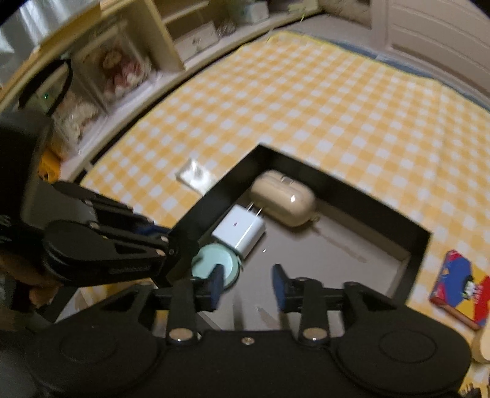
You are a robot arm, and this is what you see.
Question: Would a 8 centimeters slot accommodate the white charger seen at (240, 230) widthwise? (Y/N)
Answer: Y

